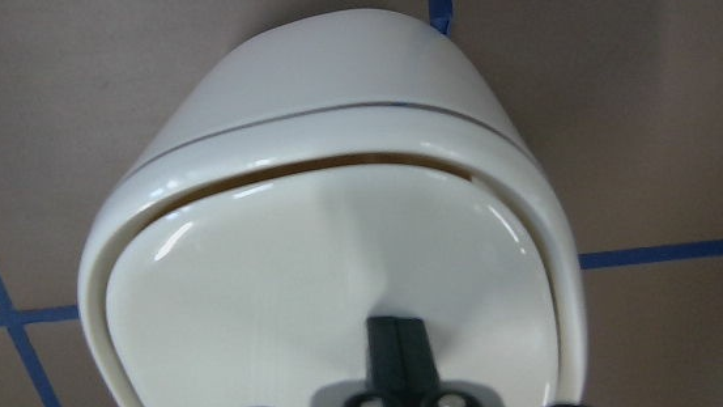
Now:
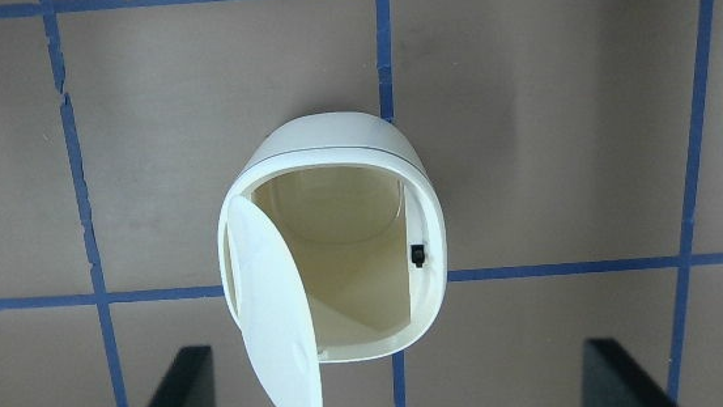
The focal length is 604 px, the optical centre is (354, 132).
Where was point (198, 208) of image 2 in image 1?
hidden
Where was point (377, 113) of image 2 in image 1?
[421, 12]
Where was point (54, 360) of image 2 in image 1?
out of view
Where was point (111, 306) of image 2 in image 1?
[29, 329]
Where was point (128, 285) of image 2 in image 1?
[47, 300]
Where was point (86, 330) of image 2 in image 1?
[0, 360]
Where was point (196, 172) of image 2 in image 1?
[120, 128]
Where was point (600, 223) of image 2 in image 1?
out of view
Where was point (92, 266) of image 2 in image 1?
out of view
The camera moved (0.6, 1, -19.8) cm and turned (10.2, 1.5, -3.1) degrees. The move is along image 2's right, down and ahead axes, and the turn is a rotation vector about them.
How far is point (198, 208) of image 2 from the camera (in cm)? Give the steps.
Same point in image 1: hidden, so can't triangulate
Estimated depth ~ 47.9 cm
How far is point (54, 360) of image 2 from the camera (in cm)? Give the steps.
Same point in image 1: out of view, so can't triangulate
Estimated depth ~ 51.6 cm
